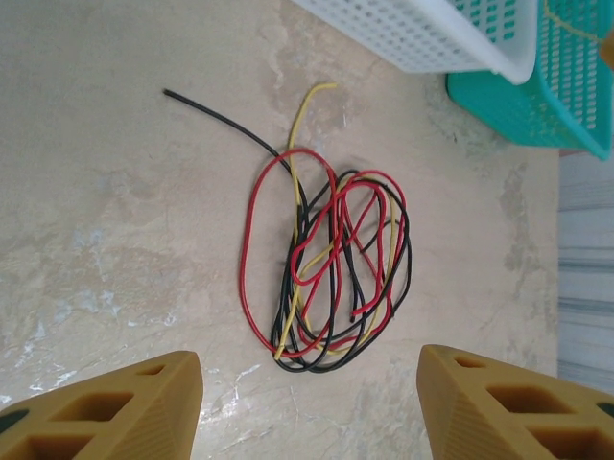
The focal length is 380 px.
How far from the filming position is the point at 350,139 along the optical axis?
0.319m

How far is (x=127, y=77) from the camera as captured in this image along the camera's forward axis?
205 mm

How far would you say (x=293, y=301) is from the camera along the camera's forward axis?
0.259 m

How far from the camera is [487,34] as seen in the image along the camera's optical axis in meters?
0.328

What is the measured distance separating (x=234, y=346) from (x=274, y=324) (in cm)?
3.3

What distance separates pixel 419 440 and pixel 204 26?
408mm

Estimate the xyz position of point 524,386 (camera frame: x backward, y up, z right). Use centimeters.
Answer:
(-7.1, -3.0, 4.2)

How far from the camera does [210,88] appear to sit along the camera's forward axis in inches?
9.35

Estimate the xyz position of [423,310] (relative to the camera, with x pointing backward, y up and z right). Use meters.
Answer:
(-0.381, -0.085, 0.123)

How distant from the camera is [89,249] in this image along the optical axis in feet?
0.629

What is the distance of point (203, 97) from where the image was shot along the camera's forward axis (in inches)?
9.23

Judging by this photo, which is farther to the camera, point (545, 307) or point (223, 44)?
point (545, 307)

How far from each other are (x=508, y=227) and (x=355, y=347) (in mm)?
347

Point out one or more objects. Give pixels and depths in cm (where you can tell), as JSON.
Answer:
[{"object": "cables", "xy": [326, 269]}, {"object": "desk", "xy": [116, 192], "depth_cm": 20.1}]

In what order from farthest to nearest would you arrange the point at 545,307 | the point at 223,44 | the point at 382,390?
1. the point at 545,307
2. the point at 382,390
3. the point at 223,44

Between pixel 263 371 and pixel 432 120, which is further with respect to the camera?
pixel 432 120

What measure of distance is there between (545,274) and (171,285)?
615 mm

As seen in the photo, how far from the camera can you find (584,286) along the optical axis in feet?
2.203
